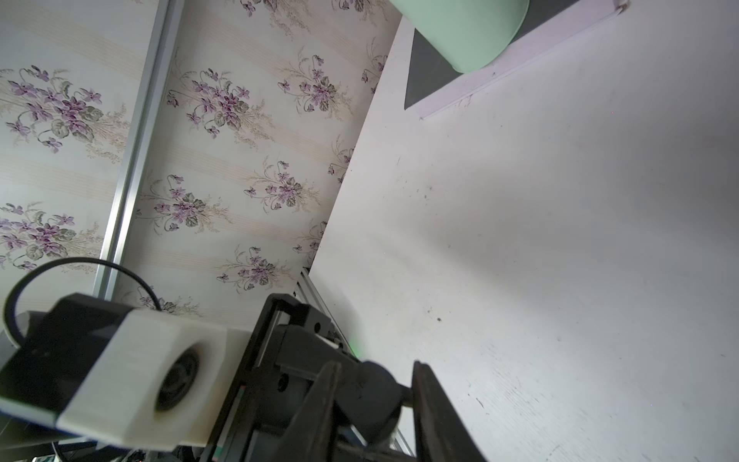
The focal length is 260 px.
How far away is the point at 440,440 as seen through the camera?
6.3cm

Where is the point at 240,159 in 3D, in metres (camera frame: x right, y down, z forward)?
(-0.294, -0.147, 0.578)

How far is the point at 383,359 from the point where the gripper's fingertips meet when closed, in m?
0.34

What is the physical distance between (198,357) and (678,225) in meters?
0.32

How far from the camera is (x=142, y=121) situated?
1.505ft

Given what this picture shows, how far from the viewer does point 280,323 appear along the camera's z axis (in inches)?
6.29

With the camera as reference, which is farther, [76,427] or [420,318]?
[420,318]

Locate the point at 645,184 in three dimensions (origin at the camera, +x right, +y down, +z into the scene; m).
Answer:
(0.231, -0.036, 0.218)

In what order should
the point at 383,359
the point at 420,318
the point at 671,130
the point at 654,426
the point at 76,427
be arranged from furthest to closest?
the point at 383,359 → the point at 420,318 → the point at 671,130 → the point at 654,426 → the point at 76,427

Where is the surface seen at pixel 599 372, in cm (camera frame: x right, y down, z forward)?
(18.9, 11.1, 21.5)

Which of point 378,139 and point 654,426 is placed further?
point 378,139

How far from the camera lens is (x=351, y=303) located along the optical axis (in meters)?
0.51

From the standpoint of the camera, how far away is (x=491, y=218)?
0.32 metres

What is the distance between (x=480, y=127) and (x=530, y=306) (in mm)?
228

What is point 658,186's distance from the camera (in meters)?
0.21

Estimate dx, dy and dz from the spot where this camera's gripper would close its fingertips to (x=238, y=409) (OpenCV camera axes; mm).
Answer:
(-68, 34, 35)

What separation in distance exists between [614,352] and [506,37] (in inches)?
12.43

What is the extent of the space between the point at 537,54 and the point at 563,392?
1.132 feet

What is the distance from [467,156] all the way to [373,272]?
0.24 metres

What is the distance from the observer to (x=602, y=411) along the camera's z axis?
20.8cm

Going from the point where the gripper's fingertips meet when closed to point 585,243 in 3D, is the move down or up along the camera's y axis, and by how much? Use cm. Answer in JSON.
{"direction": "up", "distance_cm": 3.9}

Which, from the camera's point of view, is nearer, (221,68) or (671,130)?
(671,130)

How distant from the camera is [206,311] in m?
0.65

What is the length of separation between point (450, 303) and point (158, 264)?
2.031 feet

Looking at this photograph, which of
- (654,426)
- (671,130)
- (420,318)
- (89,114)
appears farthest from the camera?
(89,114)

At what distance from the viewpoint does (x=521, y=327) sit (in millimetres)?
267

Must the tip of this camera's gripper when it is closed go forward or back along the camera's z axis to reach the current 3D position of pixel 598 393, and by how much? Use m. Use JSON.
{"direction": "forward", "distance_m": 0.117}
